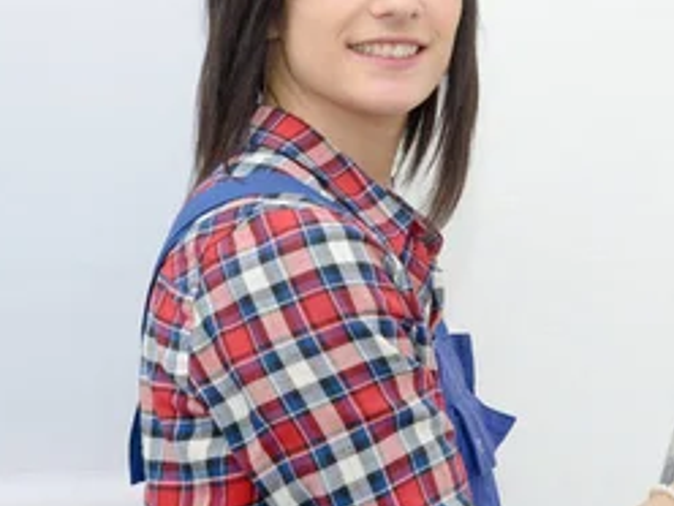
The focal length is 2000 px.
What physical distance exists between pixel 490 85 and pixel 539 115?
7cm

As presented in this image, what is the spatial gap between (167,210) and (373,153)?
25.3 inches

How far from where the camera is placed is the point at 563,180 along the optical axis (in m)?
2.20

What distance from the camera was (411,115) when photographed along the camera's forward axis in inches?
61.9

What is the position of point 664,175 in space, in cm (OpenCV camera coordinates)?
(37, -9, 222)

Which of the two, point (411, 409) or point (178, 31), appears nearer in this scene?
point (411, 409)

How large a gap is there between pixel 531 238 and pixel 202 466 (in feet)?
3.14

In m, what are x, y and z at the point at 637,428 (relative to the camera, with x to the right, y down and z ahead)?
(0.34, 0.20, 2.22)

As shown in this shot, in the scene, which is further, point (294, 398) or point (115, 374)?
point (115, 374)

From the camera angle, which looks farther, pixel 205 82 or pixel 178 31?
pixel 178 31

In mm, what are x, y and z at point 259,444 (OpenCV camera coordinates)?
(-48, 120, 1254)

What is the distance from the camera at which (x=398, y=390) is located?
1.26 meters

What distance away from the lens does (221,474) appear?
1.29 m

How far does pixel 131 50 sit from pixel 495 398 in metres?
0.55

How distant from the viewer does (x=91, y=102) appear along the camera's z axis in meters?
2.06

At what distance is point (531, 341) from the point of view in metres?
2.20

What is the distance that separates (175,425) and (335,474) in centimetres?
13

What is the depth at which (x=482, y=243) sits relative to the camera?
86.0 inches

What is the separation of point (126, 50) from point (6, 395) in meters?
0.37

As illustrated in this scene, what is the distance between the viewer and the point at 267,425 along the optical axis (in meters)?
1.25

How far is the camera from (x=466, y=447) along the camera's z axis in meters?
1.43
